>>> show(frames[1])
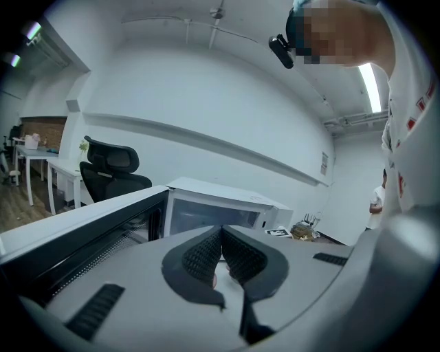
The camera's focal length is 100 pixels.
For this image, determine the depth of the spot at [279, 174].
about 1.73 m
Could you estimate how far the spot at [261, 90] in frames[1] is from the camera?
about 1.34 m
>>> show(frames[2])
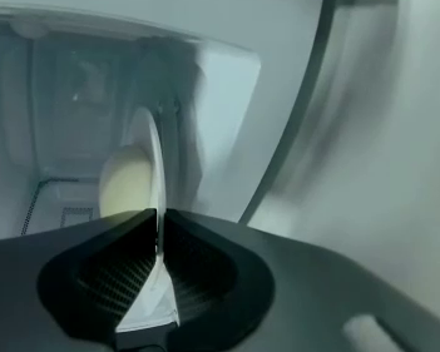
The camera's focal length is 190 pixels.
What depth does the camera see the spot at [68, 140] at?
about 0.26 m
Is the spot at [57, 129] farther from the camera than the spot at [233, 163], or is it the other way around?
the spot at [57, 129]
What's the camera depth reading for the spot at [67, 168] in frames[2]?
about 0.29 m
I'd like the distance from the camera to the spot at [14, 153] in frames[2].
about 0.19 m
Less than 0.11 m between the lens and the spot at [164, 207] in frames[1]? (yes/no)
no
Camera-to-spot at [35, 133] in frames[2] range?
about 0.21 m
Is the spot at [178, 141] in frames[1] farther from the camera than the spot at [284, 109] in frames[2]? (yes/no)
yes
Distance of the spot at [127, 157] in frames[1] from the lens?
about 0.41 m
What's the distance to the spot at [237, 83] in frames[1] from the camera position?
about 1.22 m
